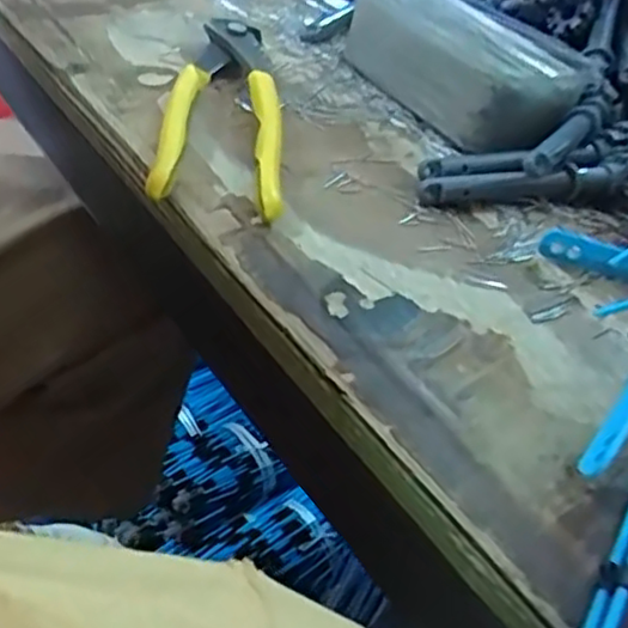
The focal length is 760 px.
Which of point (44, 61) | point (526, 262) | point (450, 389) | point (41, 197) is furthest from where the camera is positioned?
point (41, 197)

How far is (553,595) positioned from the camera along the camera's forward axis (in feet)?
0.60

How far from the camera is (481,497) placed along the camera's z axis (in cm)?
20.1

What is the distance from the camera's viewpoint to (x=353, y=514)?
0.758 feet

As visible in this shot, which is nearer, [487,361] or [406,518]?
[406,518]

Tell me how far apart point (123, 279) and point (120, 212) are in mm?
107

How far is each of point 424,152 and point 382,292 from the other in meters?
0.11

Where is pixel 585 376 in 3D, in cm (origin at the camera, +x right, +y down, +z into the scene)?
(8.3, 1.9, 24.9)

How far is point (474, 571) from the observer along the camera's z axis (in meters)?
0.19

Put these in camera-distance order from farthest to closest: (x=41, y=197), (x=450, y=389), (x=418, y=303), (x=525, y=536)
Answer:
(x=41, y=197), (x=418, y=303), (x=450, y=389), (x=525, y=536)

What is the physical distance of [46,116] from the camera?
0.35 metres

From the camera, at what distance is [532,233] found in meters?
0.31

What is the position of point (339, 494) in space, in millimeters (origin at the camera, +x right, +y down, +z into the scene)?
(7, 55, 233)

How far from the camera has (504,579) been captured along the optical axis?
18.7 centimetres

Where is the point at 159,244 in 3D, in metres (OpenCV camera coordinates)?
(-0.059, -0.027, 0.288)

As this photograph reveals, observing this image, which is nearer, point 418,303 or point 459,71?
point 418,303

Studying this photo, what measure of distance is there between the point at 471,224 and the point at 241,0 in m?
0.23

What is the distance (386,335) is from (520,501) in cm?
6.4

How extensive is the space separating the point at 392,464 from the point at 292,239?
9.4 cm

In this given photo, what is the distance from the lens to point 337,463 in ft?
0.75

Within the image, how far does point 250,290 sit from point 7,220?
0.695 feet

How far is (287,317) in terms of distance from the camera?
0.771 feet

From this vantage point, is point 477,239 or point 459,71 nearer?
point 477,239
